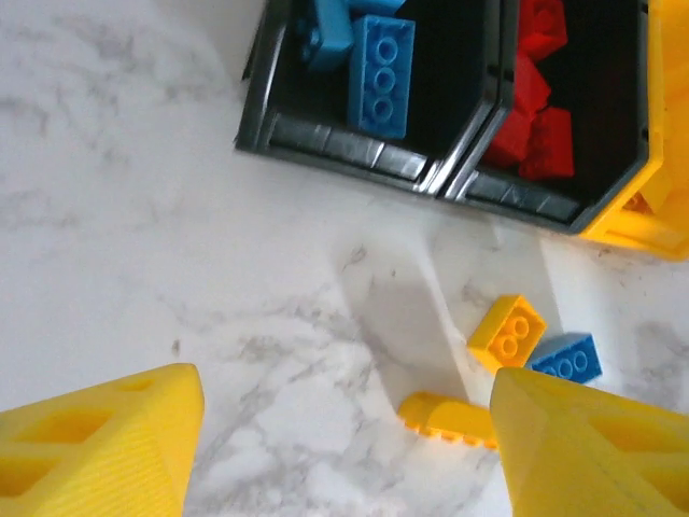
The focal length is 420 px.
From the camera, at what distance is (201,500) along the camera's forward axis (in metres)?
0.214

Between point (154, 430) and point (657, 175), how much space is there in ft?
1.301

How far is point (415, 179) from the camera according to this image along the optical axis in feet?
0.802

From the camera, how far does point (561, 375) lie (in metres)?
0.288

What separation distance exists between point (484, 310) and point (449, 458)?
0.101m

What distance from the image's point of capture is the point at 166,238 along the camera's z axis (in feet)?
0.728

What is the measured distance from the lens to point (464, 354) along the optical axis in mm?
285

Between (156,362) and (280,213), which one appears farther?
(280,213)

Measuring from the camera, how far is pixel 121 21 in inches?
8.86

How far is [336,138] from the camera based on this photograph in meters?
0.221

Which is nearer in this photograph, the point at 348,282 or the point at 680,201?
the point at 348,282

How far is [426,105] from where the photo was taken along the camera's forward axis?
255 mm

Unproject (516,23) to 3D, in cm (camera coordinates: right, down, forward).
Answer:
(9.4, -12.6, 22.6)

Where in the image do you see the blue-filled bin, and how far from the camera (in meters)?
(366, 151), 0.228 meters

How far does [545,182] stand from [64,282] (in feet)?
0.998

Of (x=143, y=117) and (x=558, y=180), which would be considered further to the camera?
(x=558, y=180)

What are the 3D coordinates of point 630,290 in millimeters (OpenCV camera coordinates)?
(246, 29, 357)

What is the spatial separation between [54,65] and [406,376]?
10.23 inches
